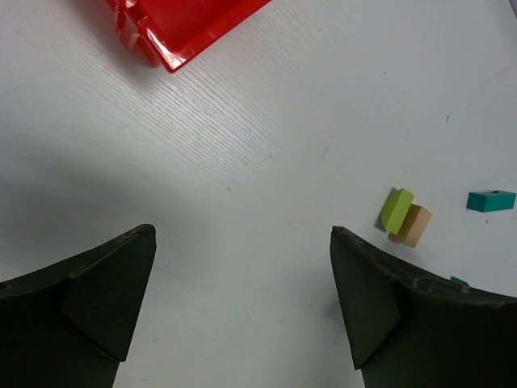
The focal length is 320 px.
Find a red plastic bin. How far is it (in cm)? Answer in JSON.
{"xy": [167, 46], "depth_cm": 18.2}
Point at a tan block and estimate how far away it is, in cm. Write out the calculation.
Location: (417, 218)
Opposite edges: (401, 242), (421, 206)
Span in pixels = sqrt((421 - 401)^2 + (242 - 206)^2) = 41 px
True span: about 5.0 cm
Distance from the camera = focal length * true span / span in pixels = 320 * 5.0 / 41 = 39.0 cm
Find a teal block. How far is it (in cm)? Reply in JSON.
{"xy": [481, 201], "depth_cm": 44.7}
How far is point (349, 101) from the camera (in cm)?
33.6
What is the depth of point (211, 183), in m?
0.29
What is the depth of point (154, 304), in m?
0.30
